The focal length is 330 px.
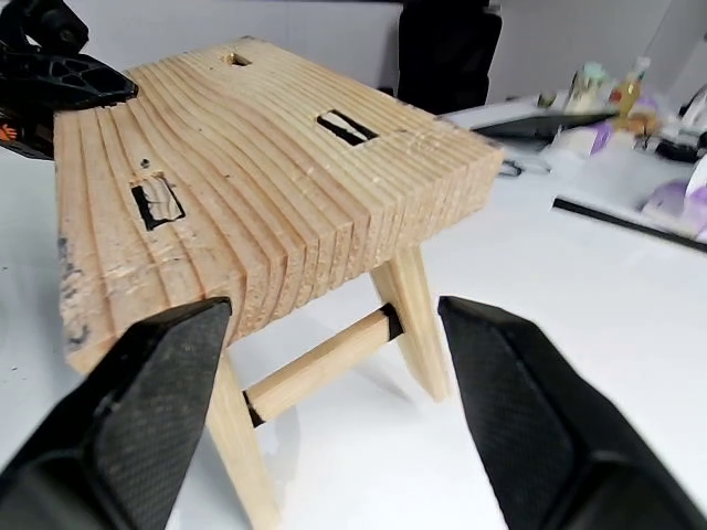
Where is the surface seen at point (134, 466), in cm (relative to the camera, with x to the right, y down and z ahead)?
(-3.6, 3.1, 5.7)

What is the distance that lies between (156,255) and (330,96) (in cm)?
14.5

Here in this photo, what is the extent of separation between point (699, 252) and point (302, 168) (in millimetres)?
693

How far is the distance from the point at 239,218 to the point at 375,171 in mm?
61

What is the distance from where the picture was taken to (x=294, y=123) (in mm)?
179

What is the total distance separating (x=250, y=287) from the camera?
115mm

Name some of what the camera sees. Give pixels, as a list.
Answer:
- crossbar (315, 370)

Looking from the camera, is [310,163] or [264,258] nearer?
[264,258]

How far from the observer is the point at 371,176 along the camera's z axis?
0.144m

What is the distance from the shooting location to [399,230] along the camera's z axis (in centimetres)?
14.3

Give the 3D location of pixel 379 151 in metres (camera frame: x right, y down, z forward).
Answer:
(0.015, -0.062, 0.157)

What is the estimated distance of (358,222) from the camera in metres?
0.127

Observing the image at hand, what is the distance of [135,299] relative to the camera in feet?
0.335

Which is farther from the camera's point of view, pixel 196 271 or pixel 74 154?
pixel 74 154

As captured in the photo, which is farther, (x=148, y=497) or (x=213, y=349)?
(x=213, y=349)

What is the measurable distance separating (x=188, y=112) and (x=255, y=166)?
0.249 feet

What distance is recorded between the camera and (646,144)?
34.14 inches

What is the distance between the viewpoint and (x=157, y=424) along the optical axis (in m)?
0.064
